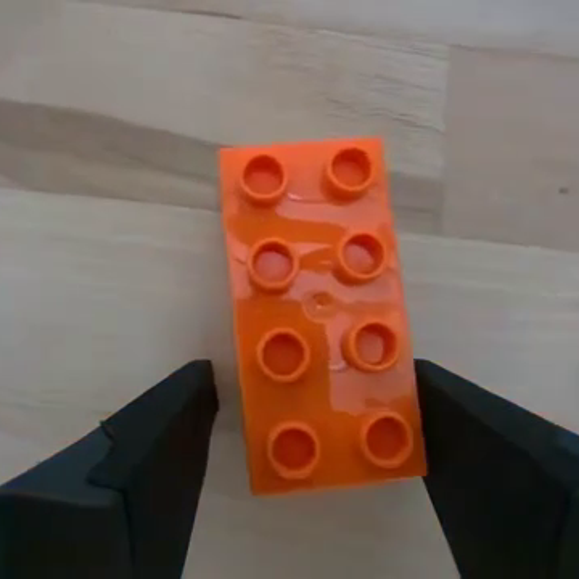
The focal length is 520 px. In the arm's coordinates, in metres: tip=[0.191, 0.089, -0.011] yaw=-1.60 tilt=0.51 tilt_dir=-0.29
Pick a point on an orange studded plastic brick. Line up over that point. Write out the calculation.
Orange studded plastic brick: at (324, 312)
Spot straight below the gripper: (299, 385)
Gap right in the picture: about 0.001 m
Gap up in the picture: about 0.013 m
Picture right, in the arm's axes = (cos(yaw), sin(yaw)) = (cos(-1.60), sin(-1.60)) = (-0.029, -1.000)
Picture up, in the arm's axes = (-sin(yaw), cos(yaw)) = (1.000, -0.029)
Move = gap right * picture right + gap up * picture up = 0.001 * (-0.029, -1.000) + 0.013 * (1.000, -0.029) = (0.013, -0.001) m
Target = tip + move = (0.191, 0.089) + (0.013, -0.001) = (0.204, 0.088) m
Distance to move = sqrt(0.013^2 + (-0.001)^2) = 0.013 m
Lined up already (within 0.02 m)? 0.013 < 0.02, so yes
